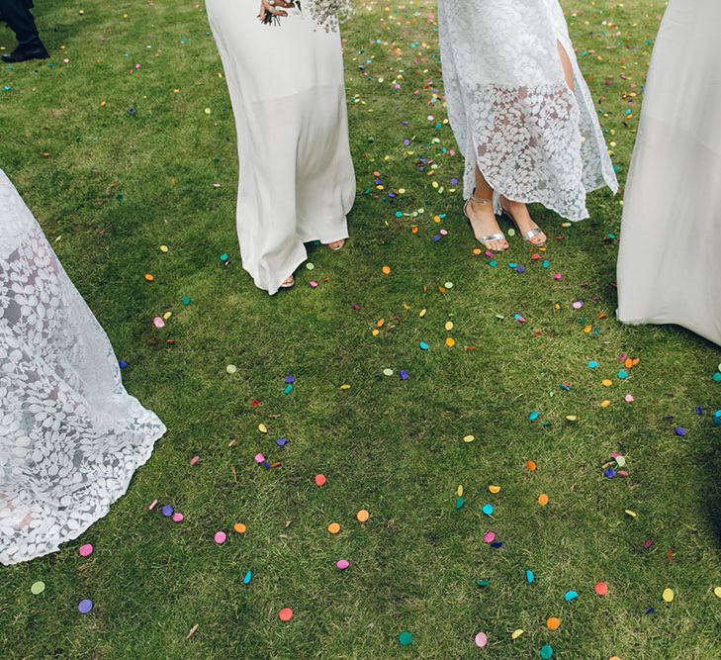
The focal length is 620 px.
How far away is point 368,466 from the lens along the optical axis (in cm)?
234

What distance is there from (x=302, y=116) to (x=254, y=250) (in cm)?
73

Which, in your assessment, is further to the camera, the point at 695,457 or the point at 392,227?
the point at 392,227

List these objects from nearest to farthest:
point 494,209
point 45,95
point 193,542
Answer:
point 193,542
point 494,209
point 45,95

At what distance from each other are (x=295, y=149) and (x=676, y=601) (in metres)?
2.29

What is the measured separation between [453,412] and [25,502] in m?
1.62

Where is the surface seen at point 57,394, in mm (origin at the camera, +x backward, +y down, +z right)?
(-2053, 214, -1008)

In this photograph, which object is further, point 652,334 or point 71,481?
point 652,334

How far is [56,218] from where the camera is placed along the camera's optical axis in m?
3.71

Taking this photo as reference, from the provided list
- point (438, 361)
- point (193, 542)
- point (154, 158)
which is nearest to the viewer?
point (193, 542)

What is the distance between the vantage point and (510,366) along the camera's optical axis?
2.68 meters

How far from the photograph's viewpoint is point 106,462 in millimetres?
2332

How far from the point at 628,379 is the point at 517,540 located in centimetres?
92

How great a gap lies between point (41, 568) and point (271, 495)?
80 centimetres

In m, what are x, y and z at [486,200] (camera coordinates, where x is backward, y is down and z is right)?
(-3.38, -0.71, 0.69)

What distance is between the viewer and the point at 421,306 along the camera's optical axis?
3004 millimetres

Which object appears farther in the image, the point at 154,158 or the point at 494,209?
the point at 154,158

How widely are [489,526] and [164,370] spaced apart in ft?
5.07

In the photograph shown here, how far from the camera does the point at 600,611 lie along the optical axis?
6.26 ft

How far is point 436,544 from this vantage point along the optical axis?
82.4 inches

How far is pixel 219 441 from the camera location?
2459 millimetres

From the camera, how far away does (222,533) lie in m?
2.15

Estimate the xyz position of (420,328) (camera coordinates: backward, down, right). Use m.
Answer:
(-2.89, -0.01, 0.28)
